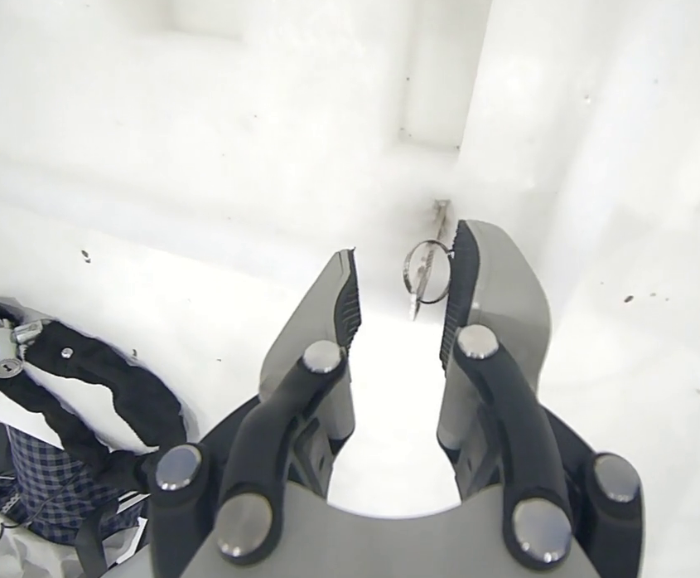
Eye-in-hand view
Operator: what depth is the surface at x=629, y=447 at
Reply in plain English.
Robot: About 19.6 centimeters from the camera.
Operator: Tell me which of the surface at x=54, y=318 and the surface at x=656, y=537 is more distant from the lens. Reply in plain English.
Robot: Looks like the surface at x=54, y=318.
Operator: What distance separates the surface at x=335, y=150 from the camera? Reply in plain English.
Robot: It's about 13.6 centimeters away.
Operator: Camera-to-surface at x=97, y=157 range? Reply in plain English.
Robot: Close to 17.5 centimeters.
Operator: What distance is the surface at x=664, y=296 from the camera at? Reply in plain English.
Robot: About 14.6 centimeters from the camera.
